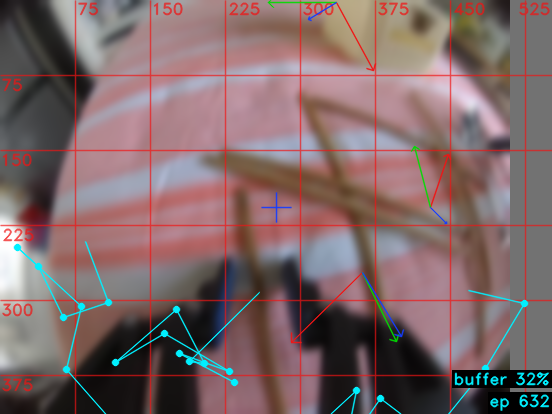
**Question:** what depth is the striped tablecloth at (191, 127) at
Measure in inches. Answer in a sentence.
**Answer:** Relative to the camera, the striped tablecloth at (191, 127) sits at a depth of 6.6 inches.

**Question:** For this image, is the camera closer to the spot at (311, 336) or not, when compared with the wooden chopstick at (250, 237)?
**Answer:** yes

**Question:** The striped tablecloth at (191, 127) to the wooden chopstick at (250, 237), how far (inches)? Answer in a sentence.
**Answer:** The real-world distance between the striped tablecloth at (191, 127) and the wooden chopstick at (250, 237) is approximately 4.3 inches.

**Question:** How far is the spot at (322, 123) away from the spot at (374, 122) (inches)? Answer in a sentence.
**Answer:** From the spot at (322, 123) to the spot at (374, 122) it is 2.1 inches.

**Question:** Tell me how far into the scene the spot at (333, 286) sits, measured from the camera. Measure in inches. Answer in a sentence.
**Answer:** The spot at (333, 286) sits 4.6 inches from the camera.

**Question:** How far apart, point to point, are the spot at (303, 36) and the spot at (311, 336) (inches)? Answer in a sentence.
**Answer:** The segment joining the spot at (303, 36) and the spot at (311, 336) has a length of 13.5 inches.

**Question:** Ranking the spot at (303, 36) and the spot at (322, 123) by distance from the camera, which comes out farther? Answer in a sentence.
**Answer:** Comparing how far the spot at (303, 36) and the spot at (322, 123) are from the camera, the farther is the spot at (303, 36).

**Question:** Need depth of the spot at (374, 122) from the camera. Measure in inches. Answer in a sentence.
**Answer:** From the viewpoint of this photo, the spot at (374, 122) is 6.2 inches away.

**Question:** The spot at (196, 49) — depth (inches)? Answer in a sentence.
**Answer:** The spot at (196, 49) is at a depth of 8.8 inches.

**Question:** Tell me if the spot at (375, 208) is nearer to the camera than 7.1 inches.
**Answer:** yes

